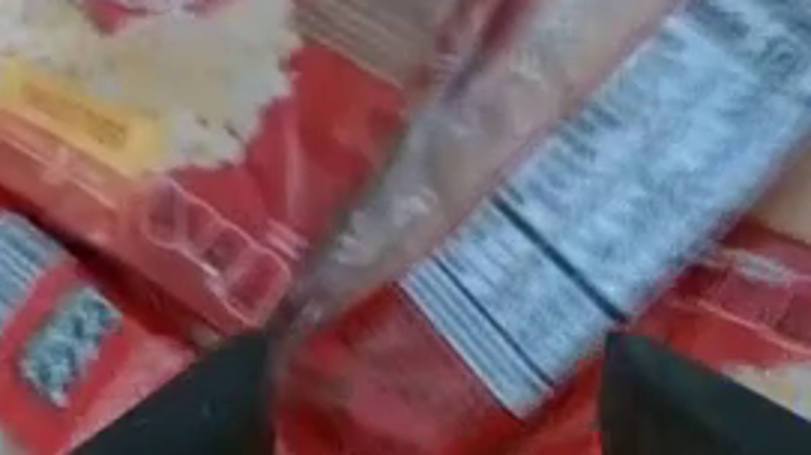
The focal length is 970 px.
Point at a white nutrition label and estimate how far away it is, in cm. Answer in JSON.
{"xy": [794, 22], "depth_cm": 18.2}
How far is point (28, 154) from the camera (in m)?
0.240
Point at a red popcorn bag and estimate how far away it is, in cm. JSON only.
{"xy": [196, 25], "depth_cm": 22.9}
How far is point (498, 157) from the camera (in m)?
0.198
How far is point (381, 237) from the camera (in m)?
0.200
